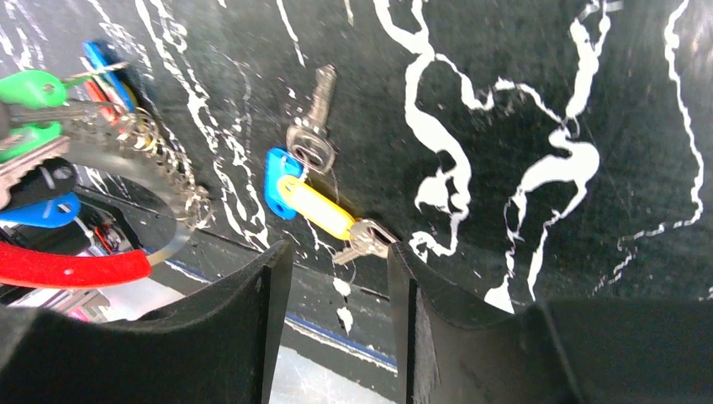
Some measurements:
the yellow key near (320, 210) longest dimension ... 45 millimetres
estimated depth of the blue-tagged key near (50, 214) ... 179 millimetres
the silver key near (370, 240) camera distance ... 182 millimetres
